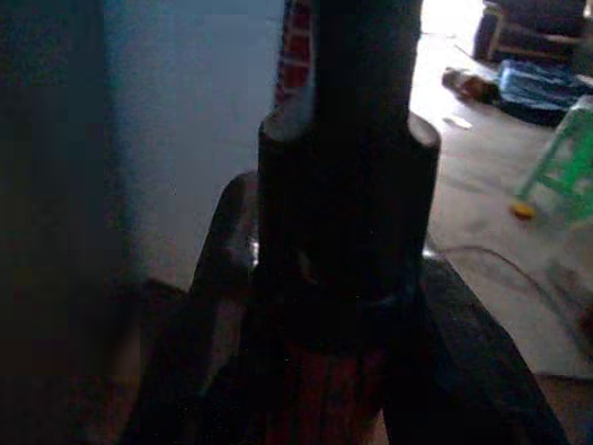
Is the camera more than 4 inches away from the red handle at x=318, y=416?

No.

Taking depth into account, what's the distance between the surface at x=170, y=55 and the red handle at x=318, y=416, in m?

Approx. 0.818 metres.

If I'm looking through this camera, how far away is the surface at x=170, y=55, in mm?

Approx. 792 millimetres.

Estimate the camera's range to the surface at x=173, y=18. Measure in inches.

Approx. 29.7 inches.

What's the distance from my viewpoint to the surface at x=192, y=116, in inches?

Approx. 33.6 inches.

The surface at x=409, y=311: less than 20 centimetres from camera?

Yes.

